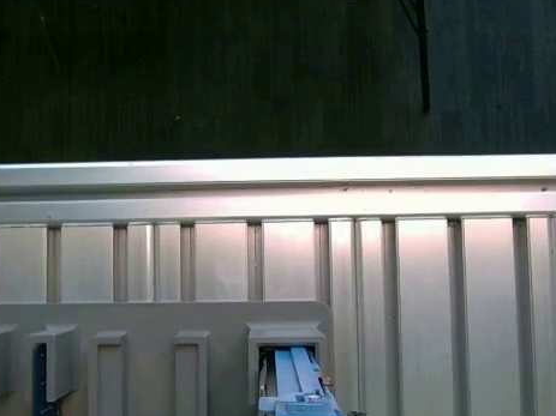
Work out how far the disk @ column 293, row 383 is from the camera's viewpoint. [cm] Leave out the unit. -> 17.4
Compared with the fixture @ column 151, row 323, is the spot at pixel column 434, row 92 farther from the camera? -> yes
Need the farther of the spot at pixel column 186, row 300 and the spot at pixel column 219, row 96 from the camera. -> spot at pixel column 219, row 96
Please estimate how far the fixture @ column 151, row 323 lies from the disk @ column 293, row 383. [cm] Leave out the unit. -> 11.8
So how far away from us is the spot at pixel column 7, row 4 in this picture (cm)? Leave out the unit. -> 116.2
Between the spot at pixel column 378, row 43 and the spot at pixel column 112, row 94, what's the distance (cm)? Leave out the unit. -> 64.9
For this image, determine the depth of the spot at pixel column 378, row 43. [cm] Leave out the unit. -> 117.4
